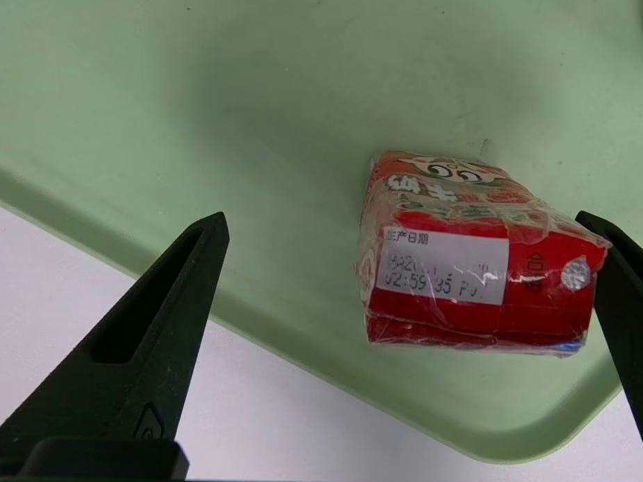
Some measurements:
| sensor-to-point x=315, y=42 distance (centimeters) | 15.9 |
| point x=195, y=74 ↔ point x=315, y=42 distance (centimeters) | 4.5 |
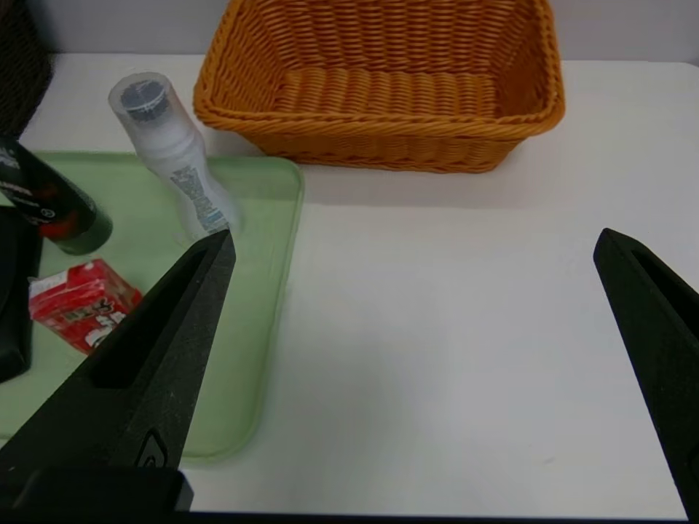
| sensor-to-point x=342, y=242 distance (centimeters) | 40.8 |
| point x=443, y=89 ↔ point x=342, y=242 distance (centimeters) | 20.1 |
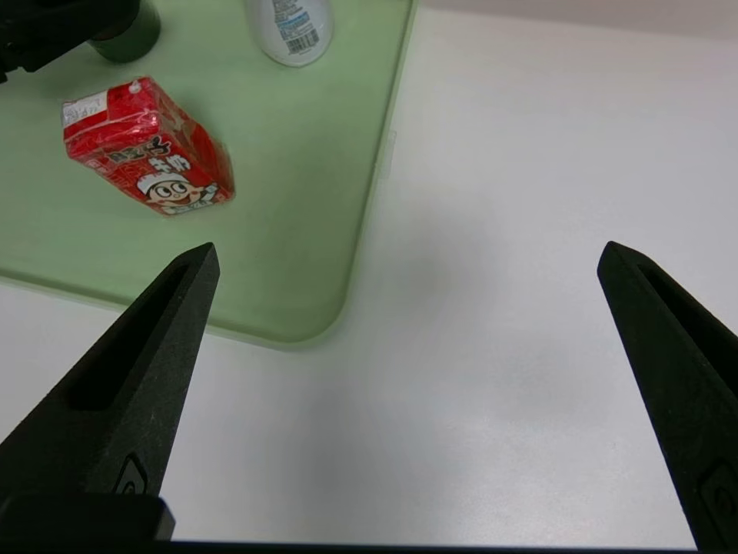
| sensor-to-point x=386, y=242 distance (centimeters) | 29.4 |
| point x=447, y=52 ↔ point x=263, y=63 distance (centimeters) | 11.7 |
